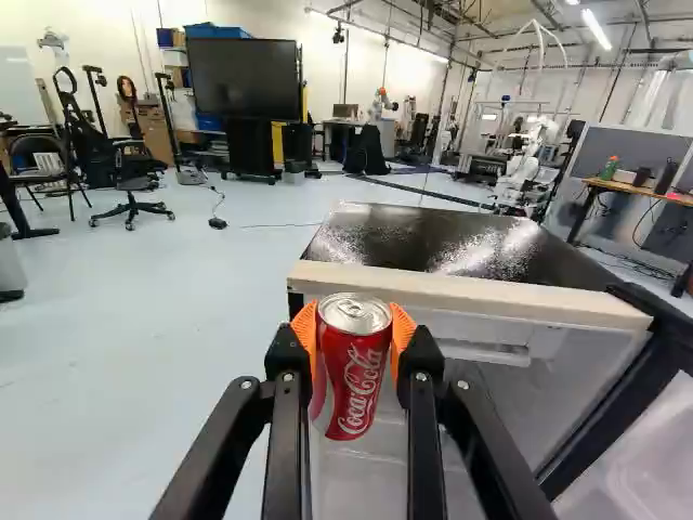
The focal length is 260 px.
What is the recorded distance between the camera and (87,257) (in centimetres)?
181.5

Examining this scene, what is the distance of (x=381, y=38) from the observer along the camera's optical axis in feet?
19.42

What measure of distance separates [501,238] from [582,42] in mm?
8014

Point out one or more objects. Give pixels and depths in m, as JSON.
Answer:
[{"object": "red drink can", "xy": [353, 374], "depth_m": 0.172}]

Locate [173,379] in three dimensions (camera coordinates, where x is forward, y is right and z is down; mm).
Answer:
(1040, -746, 441)

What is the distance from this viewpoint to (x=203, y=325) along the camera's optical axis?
132.6 centimetres

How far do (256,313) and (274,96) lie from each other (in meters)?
3.07

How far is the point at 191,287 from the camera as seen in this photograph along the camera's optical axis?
5.250ft

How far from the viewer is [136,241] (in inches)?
82.97

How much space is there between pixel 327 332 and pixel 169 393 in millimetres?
1167

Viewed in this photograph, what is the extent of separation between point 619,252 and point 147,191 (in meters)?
5.58

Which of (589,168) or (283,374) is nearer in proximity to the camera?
(283,374)

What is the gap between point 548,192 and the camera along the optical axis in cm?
250.0

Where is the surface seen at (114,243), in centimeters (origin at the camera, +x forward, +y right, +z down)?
(203.9, -195.0, -22.5)

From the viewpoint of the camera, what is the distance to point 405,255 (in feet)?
1.29

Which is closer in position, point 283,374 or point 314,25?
point 283,374

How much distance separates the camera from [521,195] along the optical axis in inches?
96.77

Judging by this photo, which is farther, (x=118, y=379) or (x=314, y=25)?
(x=314, y=25)
